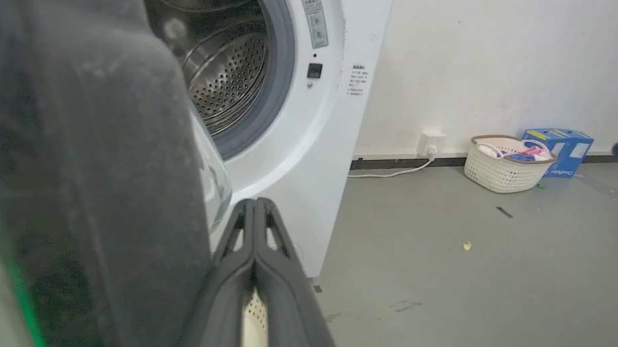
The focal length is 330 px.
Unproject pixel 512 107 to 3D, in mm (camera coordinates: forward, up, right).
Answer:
(1473, 272, 840)

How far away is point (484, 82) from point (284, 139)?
1105 millimetres

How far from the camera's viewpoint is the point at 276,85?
517mm

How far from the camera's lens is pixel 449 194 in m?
1.283

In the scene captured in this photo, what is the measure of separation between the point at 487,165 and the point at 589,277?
1.694 ft

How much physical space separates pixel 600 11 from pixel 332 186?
4.807 ft

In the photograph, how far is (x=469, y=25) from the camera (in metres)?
1.209

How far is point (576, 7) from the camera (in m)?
1.322

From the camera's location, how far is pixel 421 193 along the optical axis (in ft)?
4.135

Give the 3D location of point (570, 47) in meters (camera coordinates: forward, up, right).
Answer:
(1.410, 0.501, 1.028)

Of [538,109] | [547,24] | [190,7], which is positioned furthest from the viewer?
[538,109]

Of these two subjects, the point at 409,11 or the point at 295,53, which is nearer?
the point at 295,53

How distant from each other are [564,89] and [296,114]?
4.912 ft

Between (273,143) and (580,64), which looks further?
(580,64)

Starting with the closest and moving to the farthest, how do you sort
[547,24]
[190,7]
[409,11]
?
[190,7]
[409,11]
[547,24]

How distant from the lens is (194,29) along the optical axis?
0.770 m

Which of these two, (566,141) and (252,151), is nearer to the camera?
(252,151)

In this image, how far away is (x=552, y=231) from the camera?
116.6 centimetres

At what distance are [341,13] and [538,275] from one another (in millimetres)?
900

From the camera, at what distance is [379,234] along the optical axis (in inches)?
39.17

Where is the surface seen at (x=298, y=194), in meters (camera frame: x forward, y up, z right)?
(0.614, -0.040, -0.021)

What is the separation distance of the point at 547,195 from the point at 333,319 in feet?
3.779

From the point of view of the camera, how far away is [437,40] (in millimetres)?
1197
